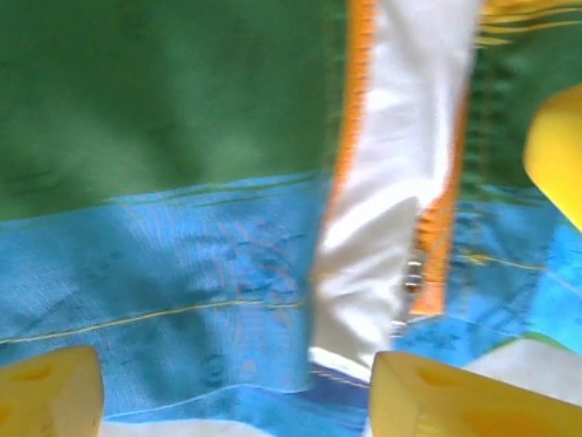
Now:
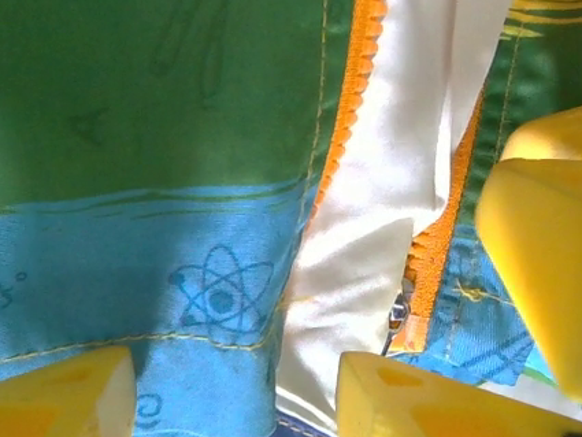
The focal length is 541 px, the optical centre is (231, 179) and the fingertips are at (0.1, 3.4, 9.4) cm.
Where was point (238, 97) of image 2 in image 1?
[270, 110]
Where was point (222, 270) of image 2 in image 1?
[267, 243]
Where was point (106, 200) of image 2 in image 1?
[176, 193]
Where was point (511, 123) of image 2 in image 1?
[492, 115]
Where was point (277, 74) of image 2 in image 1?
[297, 92]
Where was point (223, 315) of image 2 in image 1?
[270, 280]
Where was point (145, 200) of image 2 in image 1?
[206, 192]
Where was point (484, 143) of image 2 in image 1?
[472, 132]
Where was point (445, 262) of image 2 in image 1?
[451, 233]
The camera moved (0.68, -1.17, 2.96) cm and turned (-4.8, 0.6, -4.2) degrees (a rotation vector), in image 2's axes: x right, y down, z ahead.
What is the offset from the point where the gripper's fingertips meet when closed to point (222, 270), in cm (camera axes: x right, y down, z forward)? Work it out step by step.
Match in image 1: (267, 243)
Lens distortion: small
Without the rotation = (267, 243) rotated by (4.8, -0.6, 4.2) degrees = (258, 200)
Parallax in y = 200 − 270 = -70 px
Pixels from centre = 200 − 179 = 21 px
Depth = (focal length × move down − pixels from centre × move ahead) / parallax = (541 × (-1.17) − 21 × 2.96) / (-70) = (-632.97 − 62.16) / (-70) = -695.13 / (-70) = 9.9 cm
Right of the camera = (x − centre x) × depth / focal length = (222 − 231) × 9.9 / 541 = -0.2 cm
Down from the camera = (y − centre y) × depth / focal length = (270 − 179) × 9.9 / 541 = 1.7 cm
From the fingertips = (right, down, depth) − fingertips = (-0.2, 1.7, 9.9) − (0.1, 3.4, 9.4) = (-0.3, -1.7, 0.5) cm
Between the fingers? maybe
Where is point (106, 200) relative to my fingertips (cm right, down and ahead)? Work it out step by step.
Match in image 1: (176, 193)
Lens distortion: small
Without the rotation = (176, 193) rotated by (4.8, -0.6, 4.2) degrees = (171, 143)
Parallax in x = 171 − 106 = 65 px
Pixels from centre = 171 − 231 = -60 px
Depth = (focal length × move right − pixels from centre × move ahead) / parallax = (541 × 0.68 − (-60) × 2.96) / 65 = (367.88 − (-177.6)) / 65 = 545.48 / 65 = 8.4 cm
Right of the camera = (x − centre x) × depth / focal length = (106 − 231) × 8.4 / 541 = -1.9 cm
Down from the camera = (y − centre y) × depth / focal length = (200 − 179) × 8.4 / 541 = 0.3 cm
From the fingertips = (right, down, depth) − fingertips = (-1.9, 0.3, 8.4) − (0.1, 3.4, 9.4) = (-2.0, -3.1, -1.0) cm
Between the fingers? no
